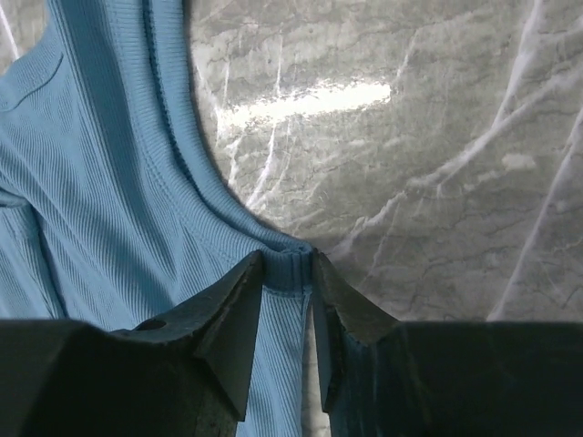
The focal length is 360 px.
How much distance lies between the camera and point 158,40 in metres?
0.148

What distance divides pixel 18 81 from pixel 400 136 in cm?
20.0

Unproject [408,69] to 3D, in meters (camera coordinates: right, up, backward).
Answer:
(0.036, 0.048, -0.116)

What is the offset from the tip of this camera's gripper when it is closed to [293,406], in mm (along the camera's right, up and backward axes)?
(3, -73, -23)

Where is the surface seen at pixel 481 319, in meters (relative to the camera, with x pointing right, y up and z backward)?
(0.067, -0.037, -0.130)

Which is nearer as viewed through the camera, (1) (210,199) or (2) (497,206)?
(2) (497,206)

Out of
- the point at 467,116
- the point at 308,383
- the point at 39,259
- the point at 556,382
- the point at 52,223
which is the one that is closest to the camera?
the point at 556,382

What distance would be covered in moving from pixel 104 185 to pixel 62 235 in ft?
0.186

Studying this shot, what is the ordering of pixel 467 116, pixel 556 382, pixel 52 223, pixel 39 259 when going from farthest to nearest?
1. pixel 39 259
2. pixel 52 223
3. pixel 467 116
4. pixel 556 382

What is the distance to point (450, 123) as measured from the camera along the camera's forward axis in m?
0.116

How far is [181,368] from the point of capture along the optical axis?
0.053m

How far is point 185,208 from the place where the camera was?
16.6 cm

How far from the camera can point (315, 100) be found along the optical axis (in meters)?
0.132

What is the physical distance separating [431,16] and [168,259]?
156 millimetres

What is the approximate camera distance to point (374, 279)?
14.3cm

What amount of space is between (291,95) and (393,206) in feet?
0.185

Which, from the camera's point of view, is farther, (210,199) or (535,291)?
(210,199)

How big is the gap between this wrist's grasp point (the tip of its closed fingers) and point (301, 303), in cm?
2.2

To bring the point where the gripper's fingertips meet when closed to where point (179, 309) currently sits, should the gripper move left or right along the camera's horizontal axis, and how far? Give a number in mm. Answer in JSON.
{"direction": "left", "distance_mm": 24}

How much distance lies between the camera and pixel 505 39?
104 millimetres

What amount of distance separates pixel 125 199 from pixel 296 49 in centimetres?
10.9

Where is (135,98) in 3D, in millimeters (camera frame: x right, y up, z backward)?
(-73, 53, -160)

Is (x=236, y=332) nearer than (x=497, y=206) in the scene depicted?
Yes

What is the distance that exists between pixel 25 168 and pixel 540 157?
0.249 m

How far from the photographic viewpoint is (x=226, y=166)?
6.17 inches

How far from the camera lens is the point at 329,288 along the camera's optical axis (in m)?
0.103

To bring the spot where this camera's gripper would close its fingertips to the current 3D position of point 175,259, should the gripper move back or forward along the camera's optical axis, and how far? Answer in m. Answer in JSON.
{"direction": "forward", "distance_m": 0.035}
